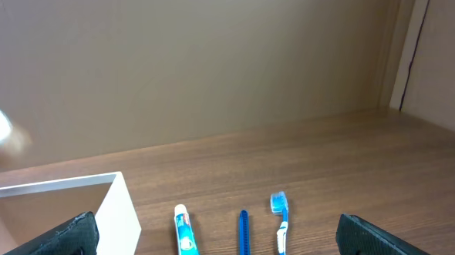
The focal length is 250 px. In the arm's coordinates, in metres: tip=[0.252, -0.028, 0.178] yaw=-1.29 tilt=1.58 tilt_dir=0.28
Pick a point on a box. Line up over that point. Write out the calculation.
Box: at (22, 209)
Spot straight below the gripper: below the image
Error right in the image ≈ -0.284 m
Error up in the image ≈ 0.183 m
Image right, in the arm's axes = (cos(yaw), sin(yaw)) = (cos(-1.29), sin(-1.29)) = (0.277, -0.961)
Image up, in the arm's axes = (-sin(yaw), cos(yaw)) = (0.961, 0.277)
Move = error right × image right + error up × image up = -0.284 × (0.277, -0.961) + 0.183 × (0.961, 0.277) = (0.097, 0.324) m
New position = tip + move = (0.252, -0.028) + (0.097, 0.324) = (0.349, 0.296) m
Length of the move = √(0.097² + 0.324²) = 0.338 m
Lined up already (within 0.02 m)? 0.338 ≥ 0.02, so no
